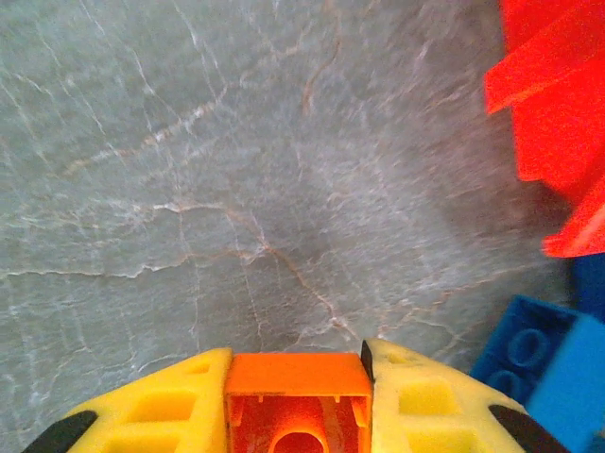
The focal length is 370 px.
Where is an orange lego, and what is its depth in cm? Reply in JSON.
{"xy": [293, 403], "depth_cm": 8.1}
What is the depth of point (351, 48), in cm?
13.3
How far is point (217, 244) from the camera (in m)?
0.131
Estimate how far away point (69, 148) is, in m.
0.130
